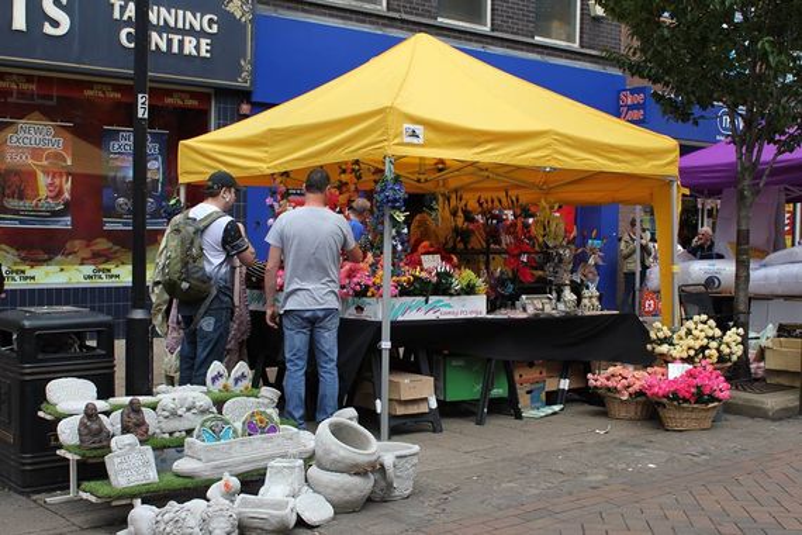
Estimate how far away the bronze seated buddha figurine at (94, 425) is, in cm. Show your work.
Endpoints: (93, 402), (93, 449)
Real span ≈ 23.5 cm
Span in the image = 449 - 402 = 47 px
Focal length ≈ 930 px
Depth = focal length * real span / span in the image = 930 * 23.5 / 47 = 465.0 cm
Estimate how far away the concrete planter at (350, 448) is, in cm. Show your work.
Endpoints: (314, 445), (378, 445)
Real span ≈ 33.9 cm
Span in the image = 378 - 314 = 64 px
Depth = focal length * real span / span in the image = 930 * 33.9 / 64 = 492.6 cm
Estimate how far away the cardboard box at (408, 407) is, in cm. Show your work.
Endpoints: (389, 408), (428, 407)
Real span ≈ 28.9 cm
Span in the image = sqrt((428 - 389)^2 + (408 - 407)^2) = 39 px
Depth = focal length * real span / span in the image = 930 * 28.9 / 39 = 689.2 cm
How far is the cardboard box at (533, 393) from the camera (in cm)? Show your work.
Endpoints: (517, 395), (546, 395)
Real span ≈ 23.9 cm
Span in the image = 546 - 517 = 29 px
Depth = focal length * real span / span in the image = 930 * 23.9 / 29 = 766.4 cm
